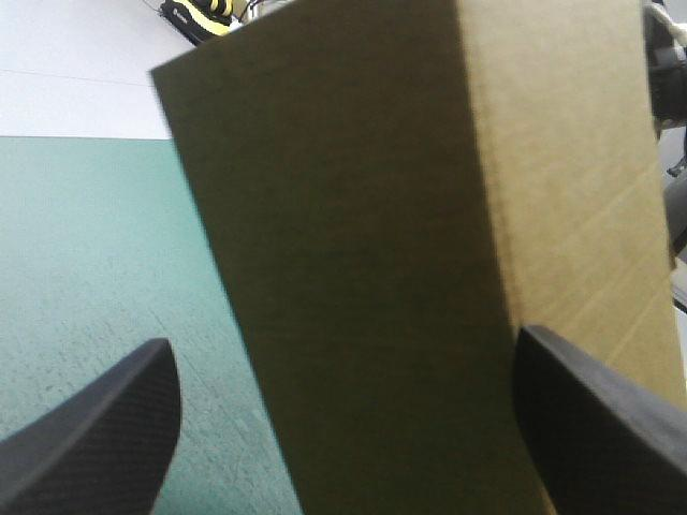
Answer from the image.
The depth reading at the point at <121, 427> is 0.092m.
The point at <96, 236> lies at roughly 0.535m from the camera.
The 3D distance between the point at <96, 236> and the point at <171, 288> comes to 0.091m.
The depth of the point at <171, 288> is 0.532m.
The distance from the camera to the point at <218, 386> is 0.464m.
